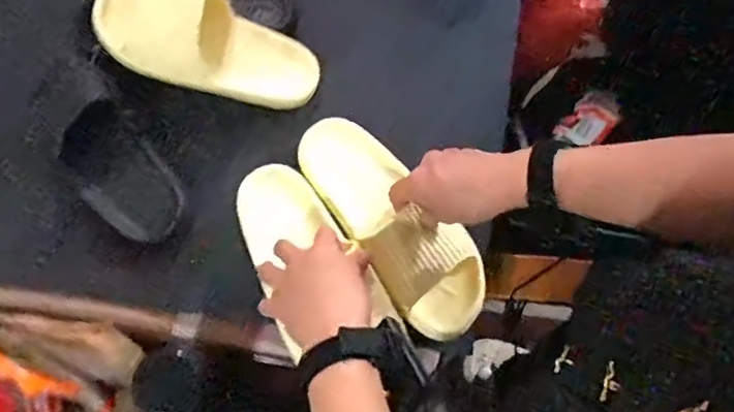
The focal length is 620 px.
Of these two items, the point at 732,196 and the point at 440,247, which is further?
the point at 440,247

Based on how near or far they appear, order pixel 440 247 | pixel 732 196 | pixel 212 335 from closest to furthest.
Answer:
pixel 732 196 < pixel 440 247 < pixel 212 335

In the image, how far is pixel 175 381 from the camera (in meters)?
0.695

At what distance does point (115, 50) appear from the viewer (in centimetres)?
67.3

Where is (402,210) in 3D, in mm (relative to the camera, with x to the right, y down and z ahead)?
(36, 2, 610)

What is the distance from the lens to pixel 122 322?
68.1 cm

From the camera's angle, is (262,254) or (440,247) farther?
(262,254)

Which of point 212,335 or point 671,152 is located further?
point 212,335

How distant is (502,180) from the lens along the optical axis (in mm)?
530

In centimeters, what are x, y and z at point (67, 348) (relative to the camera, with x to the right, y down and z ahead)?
(-31.8, 14.9, 69.2)

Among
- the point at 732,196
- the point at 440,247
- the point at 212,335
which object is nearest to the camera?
the point at 732,196

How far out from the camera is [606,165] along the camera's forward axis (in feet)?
1.586

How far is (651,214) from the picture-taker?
461 millimetres

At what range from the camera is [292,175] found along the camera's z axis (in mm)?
687

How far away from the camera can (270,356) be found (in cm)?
68.8

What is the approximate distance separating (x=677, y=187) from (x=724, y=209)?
3.3cm

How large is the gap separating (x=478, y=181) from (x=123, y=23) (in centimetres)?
41.8

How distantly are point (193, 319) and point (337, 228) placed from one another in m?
0.185

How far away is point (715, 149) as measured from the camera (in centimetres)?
43.9

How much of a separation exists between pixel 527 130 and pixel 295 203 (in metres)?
0.446

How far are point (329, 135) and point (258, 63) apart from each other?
0.116 meters

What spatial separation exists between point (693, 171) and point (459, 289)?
27.2 cm

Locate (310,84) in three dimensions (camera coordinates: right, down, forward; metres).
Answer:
(-0.064, -0.144, 0.716)
